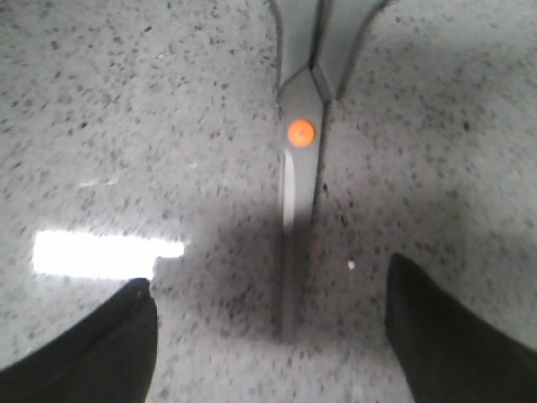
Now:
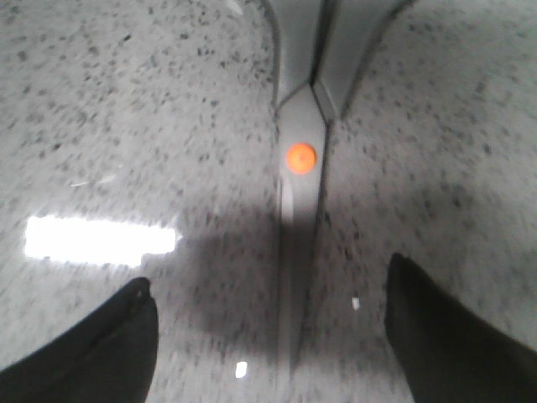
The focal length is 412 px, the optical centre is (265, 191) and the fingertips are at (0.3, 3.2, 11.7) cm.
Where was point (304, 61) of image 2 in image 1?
[303, 47]
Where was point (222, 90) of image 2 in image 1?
[231, 74]
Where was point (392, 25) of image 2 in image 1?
[380, 17]
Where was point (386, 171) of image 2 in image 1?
[377, 146]
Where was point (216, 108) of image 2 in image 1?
[225, 91]
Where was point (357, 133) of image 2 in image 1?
[351, 111]
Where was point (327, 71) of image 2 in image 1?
[324, 56]
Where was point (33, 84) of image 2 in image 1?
[64, 69]
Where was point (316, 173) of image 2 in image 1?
[315, 146]
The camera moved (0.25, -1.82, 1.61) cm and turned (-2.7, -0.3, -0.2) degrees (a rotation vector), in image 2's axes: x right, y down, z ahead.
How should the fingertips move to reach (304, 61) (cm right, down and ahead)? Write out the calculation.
Match in image 1: (303, 47)
Lens distortion: small
With the camera's turn undone = (303, 47) rotated by (2.7, 0.3, 0.2) degrees = (306, 25)
Shift in y = 25 - 61 = -36 px
Pixels from centre = 25 - 191 = -166 px
Depth = (focal length · move down - pixels from centre · move ahead) / shift = (412 · (-1.82) - (-166) · 1.61) / (-36) = (-749.84 - (-267.26)) / (-36) = -482.58 / (-36) = 13.4 cm
Right of the camera = (x - centre x) · depth / focal length = (304 - 265) · 13.4 / 412 = 1.3 cm
Down from the camera = (y - centre y) · depth / focal length = (61 - 191) · 13.4 / 412 = -4.2 cm
Offset = (right, down, depth) - fingertips = (1.3, -4.2, 13.4) - (0.3, 3.2, 11.7) = (1.0, -7.4, 1.7) cm
Between the fingers? no
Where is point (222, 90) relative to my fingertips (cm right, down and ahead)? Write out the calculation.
Match in image 1: (231, 74)
Lens distortion: small
With the camera's turn undone = (231, 74) rotated by (2.7, 0.3, 0.2) degrees = (233, 53)
Shift in y = 53 - 90 = -37 px
Pixels from centre = 53 - 191 = -138 px
Depth = (focal length · move down - pixels from centre · move ahead) / shift = (412 · (-1.82) - (-138) · 1.61) / (-37) = (-749.84 - (-222.18)) / (-37) = -527.66 / (-37) = 14.3 cm
Right of the camera = (x - centre x) · depth / focal length = (222 - 265) · 14.3 / 412 = -1.5 cm
Down from the camera = (y - centre y) · depth / focal length = (90 - 191) · 14.3 / 412 = -3.5 cm
Offset = (right, down, depth) - fingertips = (-1.5, -3.5, 14.3) - (0.3, 3.2, 11.7) = (-1.8, -6.7, 2.6) cm
Between the fingers? no
